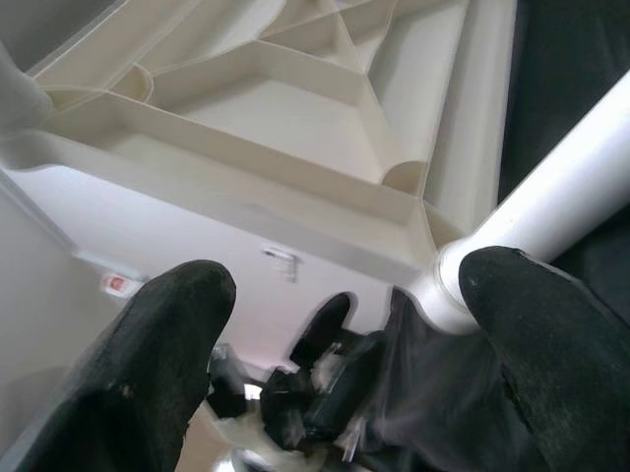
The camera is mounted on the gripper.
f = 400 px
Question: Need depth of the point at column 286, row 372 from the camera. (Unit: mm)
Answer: Around 300 millimetres

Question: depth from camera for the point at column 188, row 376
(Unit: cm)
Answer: Around 7.5 centimetres

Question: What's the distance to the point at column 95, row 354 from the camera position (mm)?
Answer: Around 63 millimetres

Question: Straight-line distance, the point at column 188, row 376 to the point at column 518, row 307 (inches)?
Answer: Around 2.6 inches

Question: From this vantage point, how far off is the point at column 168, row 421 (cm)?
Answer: Around 6.7 centimetres

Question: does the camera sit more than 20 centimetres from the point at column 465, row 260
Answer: No

